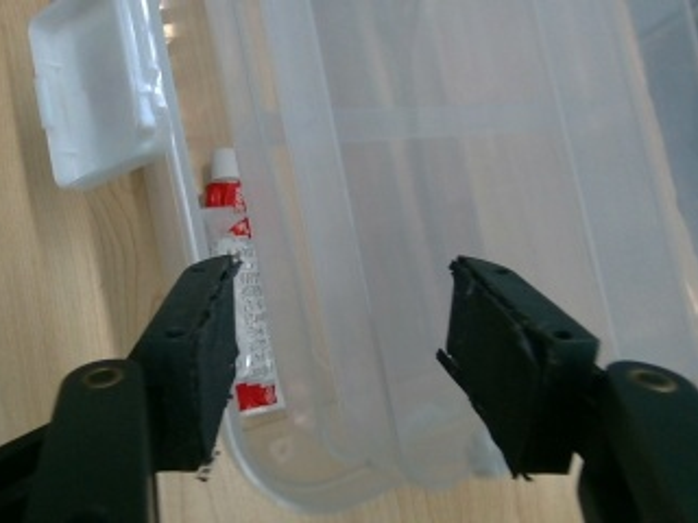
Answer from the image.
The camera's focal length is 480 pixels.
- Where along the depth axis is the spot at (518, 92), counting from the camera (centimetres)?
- approx. 29.1 centimetres
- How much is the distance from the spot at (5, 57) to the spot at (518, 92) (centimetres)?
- approx. 27.3 centimetres
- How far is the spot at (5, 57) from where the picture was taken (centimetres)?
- approx. 20.5 centimetres
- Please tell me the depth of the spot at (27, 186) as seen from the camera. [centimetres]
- approx. 20.1 centimetres
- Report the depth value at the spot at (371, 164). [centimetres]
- approx. 23.8 centimetres
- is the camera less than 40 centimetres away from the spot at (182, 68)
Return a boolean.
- true
